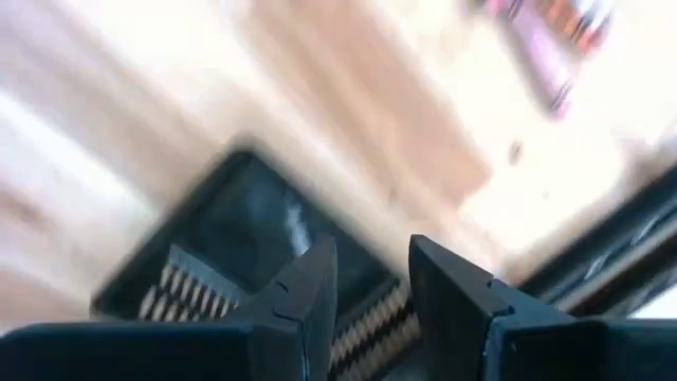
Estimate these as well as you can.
farther from viewpoint pixel (386,93) vs pixel (373,274) = pixel (373,274)
camera-to-pixel (440,355) distance = 80 millimetres
closer one (pixel (250,15), pixel (358,124)) = pixel (250,15)
pixel (35,92) range from camera = 171 millimetres
pixel (373,274) distance from pixel (440,355) = 151 millimetres
